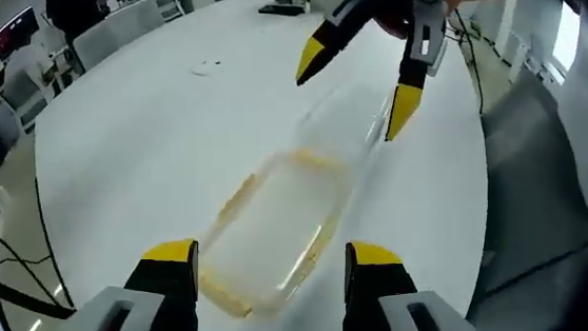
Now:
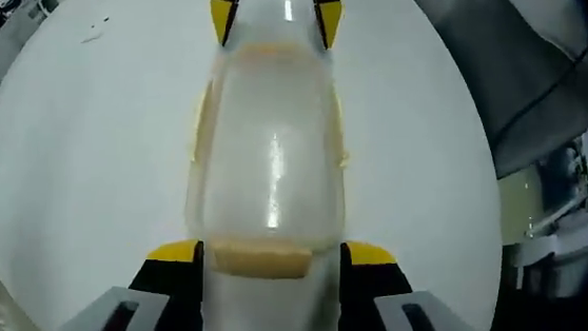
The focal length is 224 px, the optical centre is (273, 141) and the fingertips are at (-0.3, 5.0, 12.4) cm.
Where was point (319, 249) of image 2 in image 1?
[264, 308]
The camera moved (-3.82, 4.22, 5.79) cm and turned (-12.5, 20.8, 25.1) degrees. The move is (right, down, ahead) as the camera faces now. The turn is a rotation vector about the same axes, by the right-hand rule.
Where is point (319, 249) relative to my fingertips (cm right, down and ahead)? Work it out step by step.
Match in image 1: (264, 308)
Lens distortion: too large to triangulate
Depth by eye ≈ 13.9 cm
Right of the camera ≈ 3.2 cm
Down from the camera ≈ 7.4 cm
From the fingertips = (right, down, depth) − fingertips = (3.2, 7.4, 13.9) − (-0.3, 5.0, 12.4) = (3.5, 2.4, 1.5) cm
Between the fingers? no
